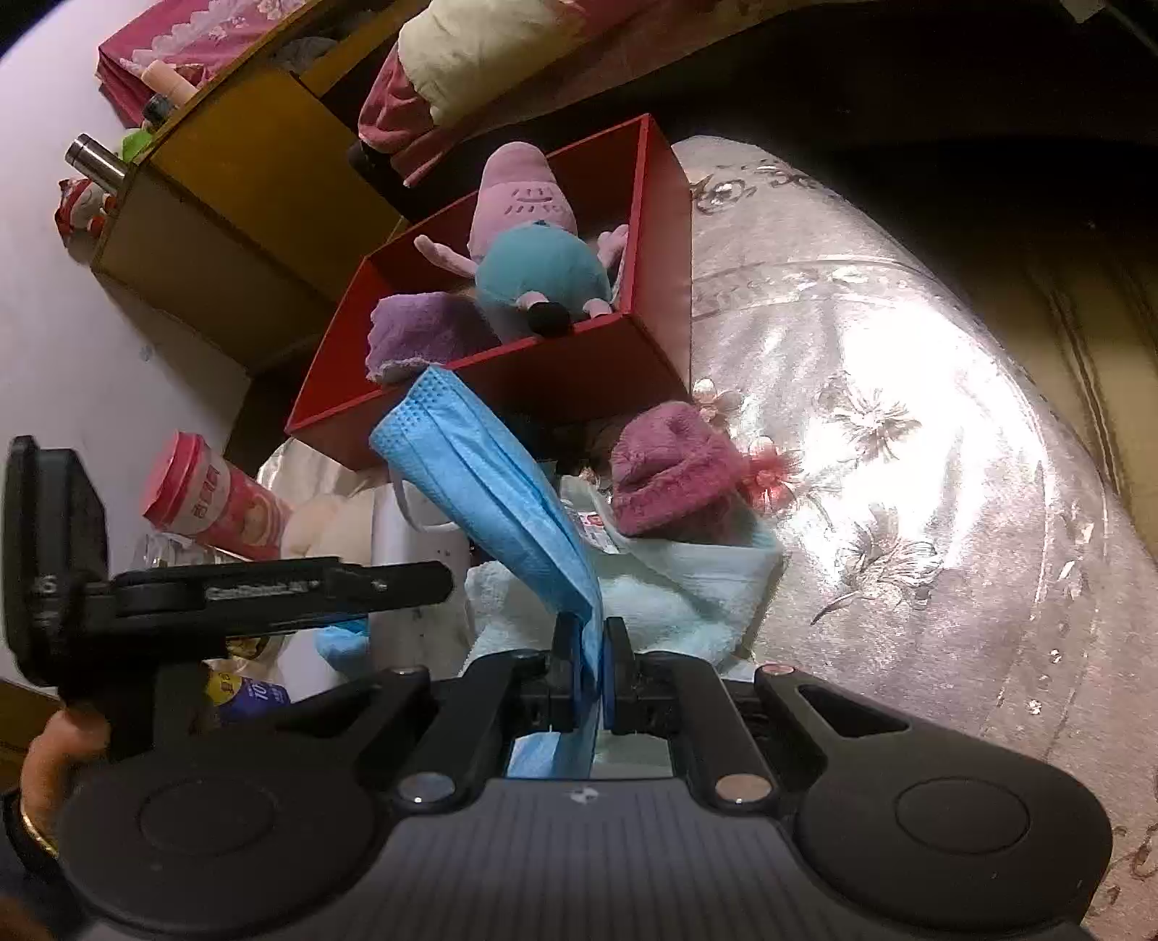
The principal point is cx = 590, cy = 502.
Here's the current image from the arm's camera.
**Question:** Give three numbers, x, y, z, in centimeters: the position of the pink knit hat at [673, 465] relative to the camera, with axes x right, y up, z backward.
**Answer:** [3.3, 1.5, -20.0]

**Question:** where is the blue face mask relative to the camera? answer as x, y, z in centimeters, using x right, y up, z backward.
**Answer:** [-3.9, 1.7, -14.1]

